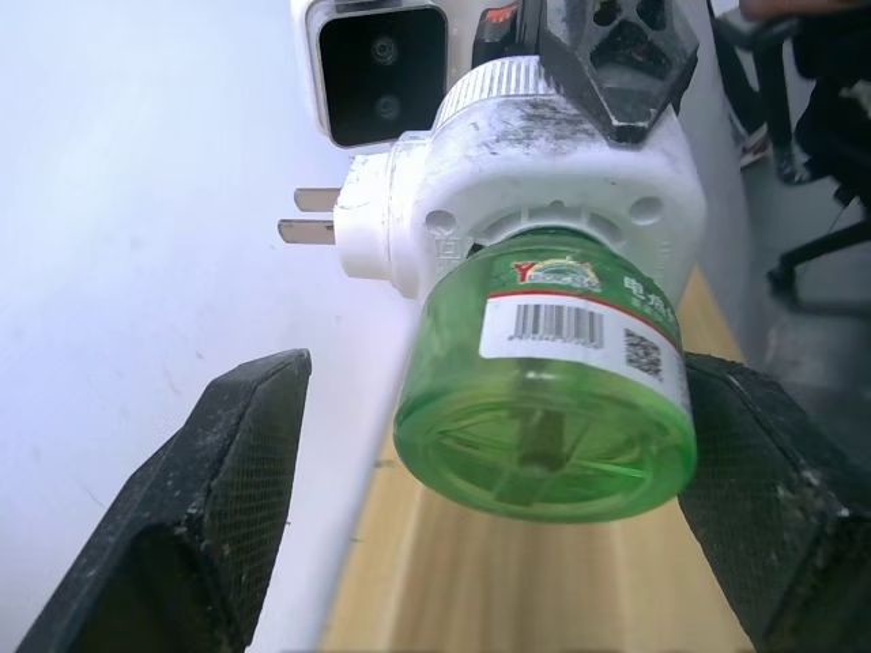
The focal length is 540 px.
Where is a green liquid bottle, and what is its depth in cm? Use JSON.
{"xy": [546, 400], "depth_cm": 6.7}
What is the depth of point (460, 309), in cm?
7.7
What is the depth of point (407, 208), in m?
0.107
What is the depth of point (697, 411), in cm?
8.3
